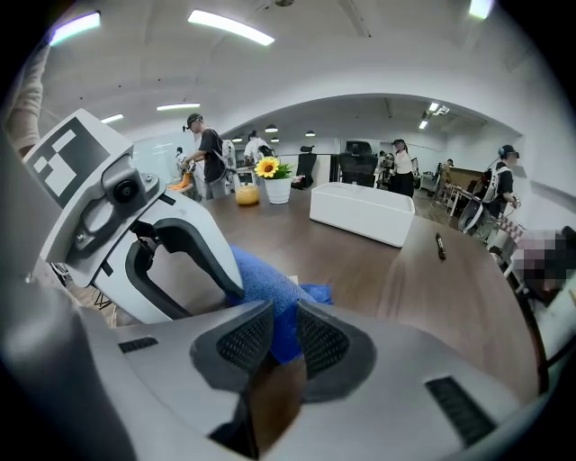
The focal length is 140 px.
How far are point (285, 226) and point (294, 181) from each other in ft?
7.97

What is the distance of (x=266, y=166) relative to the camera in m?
0.47

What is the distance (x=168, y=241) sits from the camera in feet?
0.34

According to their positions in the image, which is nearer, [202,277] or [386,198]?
[202,277]

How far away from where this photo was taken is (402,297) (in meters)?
0.16

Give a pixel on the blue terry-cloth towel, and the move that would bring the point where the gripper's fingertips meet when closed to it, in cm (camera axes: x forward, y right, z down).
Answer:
(265, 284), offset (1.0, -1.2, -0.8)

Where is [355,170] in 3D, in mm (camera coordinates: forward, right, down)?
(1586, 903, -835)

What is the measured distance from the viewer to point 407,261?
219 millimetres

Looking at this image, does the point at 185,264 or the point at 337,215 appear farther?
the point at 337,215

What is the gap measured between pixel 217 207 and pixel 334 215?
46.8 cm

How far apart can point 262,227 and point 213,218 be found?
0.669ft

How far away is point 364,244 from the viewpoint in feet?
0.91

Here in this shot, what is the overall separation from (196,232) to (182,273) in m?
0.19

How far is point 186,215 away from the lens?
96 mm

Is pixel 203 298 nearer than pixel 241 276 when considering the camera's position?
No

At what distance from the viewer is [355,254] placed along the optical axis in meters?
0.25

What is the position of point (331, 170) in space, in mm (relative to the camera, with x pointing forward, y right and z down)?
(2430, 859, -1231)

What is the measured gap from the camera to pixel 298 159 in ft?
8.72
